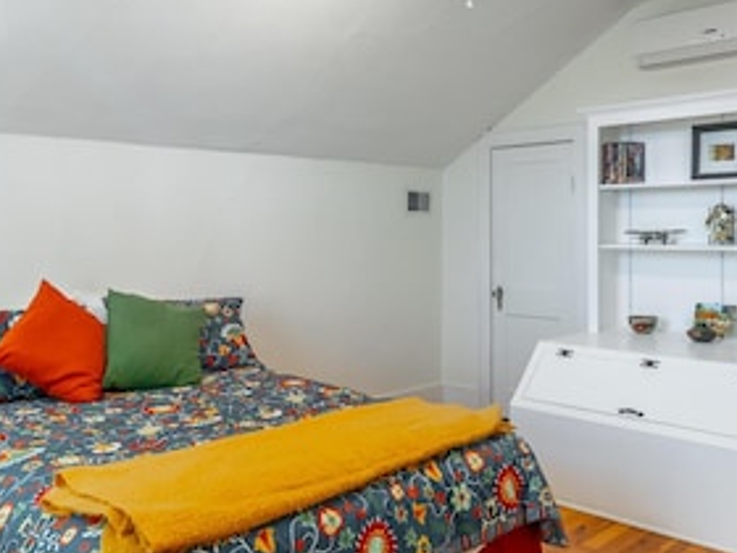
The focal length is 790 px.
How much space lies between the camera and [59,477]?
1994 millimetres

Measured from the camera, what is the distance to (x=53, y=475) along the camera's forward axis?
2.13 metres

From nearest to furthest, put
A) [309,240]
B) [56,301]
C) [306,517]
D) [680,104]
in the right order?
[306,517] < [56,301] < [680,104] < [309,240]

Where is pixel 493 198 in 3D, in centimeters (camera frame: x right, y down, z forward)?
(82, -52, 520)

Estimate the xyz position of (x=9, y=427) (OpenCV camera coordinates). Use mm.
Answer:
(-1191, 498, 2633)

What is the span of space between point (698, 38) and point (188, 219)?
2.76 m

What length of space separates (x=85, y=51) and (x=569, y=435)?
104 inches

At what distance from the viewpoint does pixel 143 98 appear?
3.59 meters

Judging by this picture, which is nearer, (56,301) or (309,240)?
(56,301)

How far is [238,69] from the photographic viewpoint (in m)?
3.63

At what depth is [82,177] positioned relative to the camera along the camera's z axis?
12.2 feet

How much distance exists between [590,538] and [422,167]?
2740 millimetres

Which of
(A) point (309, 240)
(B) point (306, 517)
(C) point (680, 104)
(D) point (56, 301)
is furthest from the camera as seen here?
(A) point (309, 240)

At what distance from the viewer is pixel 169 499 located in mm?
1847

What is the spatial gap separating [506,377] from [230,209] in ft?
7.12

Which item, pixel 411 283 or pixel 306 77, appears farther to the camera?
pixel 411 283

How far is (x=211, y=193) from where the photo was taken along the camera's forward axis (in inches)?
166

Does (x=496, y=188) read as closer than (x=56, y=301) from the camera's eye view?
No

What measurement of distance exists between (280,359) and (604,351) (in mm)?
1838

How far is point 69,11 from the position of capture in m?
2.93

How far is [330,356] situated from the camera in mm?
4820

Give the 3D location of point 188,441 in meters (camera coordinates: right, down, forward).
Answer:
(-0.57, 0.52, 2.53)

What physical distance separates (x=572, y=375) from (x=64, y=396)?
2.22m
